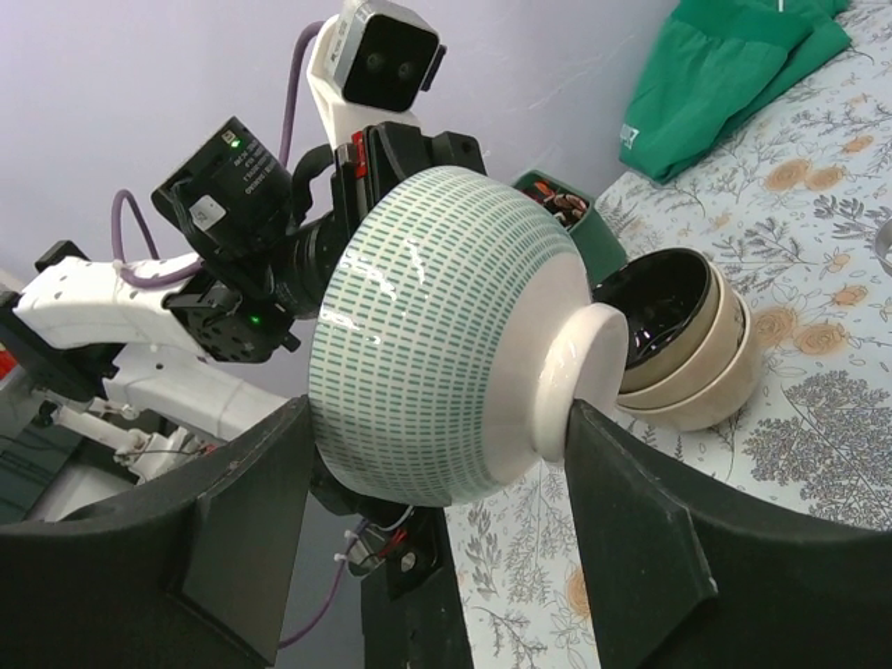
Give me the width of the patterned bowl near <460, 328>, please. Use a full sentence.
For the patterned bowl near <460, 328>, the width is 9.2 cm.
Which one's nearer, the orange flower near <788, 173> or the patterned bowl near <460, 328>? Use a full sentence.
In this photo, of the orange flower near <788, 173> and the patterned bowl near <460, 328>, the one closer to the camera is the patterned bowl.
